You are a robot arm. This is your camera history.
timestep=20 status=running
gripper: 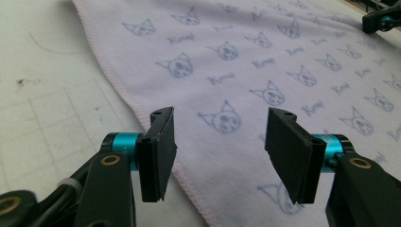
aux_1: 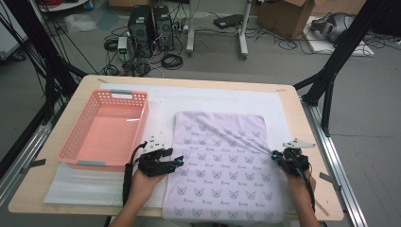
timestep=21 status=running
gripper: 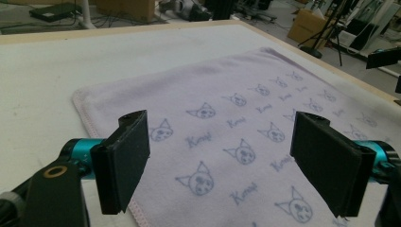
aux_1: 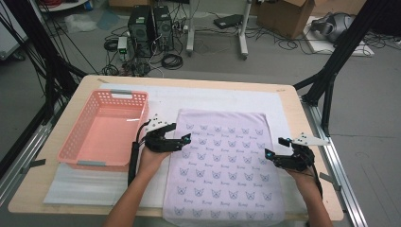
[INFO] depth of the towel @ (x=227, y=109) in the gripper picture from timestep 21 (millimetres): 243
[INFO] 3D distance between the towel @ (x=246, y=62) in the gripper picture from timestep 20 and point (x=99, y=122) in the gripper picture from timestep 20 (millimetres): 142
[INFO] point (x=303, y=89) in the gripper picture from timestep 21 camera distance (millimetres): 324
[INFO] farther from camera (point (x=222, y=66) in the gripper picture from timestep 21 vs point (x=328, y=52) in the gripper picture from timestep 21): point (x=328, y=52) in the gripper picture from timestep 21
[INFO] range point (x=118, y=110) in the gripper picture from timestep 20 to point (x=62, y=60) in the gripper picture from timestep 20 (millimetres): 62
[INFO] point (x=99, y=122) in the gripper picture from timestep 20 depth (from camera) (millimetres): 127
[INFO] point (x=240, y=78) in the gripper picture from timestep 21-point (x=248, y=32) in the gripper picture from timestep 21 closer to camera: point (x=240, y=78) in the gripper picture from timestep 21
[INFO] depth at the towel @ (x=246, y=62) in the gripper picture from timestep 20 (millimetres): 200
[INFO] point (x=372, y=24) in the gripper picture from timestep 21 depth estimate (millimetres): 2576
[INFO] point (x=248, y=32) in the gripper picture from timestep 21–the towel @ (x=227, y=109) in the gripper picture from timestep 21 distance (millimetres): 318
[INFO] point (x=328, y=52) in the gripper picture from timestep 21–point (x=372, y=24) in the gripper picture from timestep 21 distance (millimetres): 654
